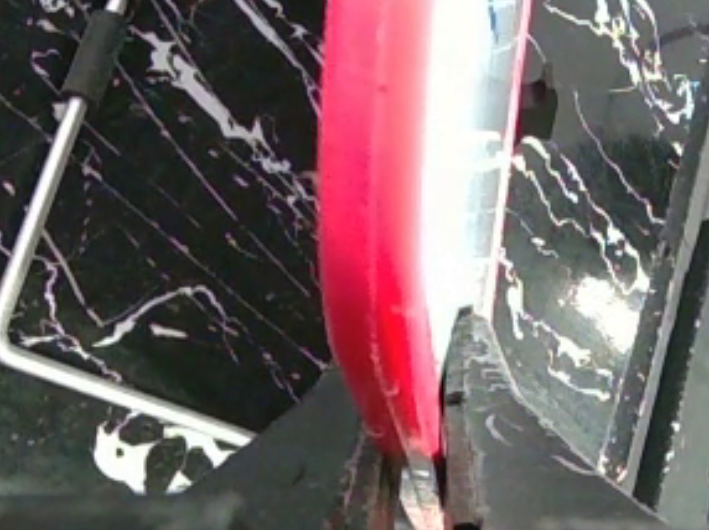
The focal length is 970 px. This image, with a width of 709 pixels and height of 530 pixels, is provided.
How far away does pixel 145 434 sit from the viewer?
0.860 ft

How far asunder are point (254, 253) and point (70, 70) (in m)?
0.074

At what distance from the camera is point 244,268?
291 mm

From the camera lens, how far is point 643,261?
1.448 ft

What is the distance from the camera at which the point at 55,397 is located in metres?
0.247

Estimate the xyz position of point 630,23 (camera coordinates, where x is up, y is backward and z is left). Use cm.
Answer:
(12.0, -46.4, -13.7)

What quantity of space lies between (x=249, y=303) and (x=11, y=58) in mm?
94

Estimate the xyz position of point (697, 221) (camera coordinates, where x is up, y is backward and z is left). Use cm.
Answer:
(2.2, -48.4, -17.6)

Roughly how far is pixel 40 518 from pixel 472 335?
11.1 cm

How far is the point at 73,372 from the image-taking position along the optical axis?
0.251 m

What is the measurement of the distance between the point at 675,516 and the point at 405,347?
0.390 metres

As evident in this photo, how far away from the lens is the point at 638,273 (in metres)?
0.438

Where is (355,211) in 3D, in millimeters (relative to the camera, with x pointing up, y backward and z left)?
(4, -72, 0)

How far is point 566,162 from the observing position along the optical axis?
41.1 centimetres

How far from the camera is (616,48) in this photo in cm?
45.1

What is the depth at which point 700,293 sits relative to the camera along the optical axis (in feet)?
1.524
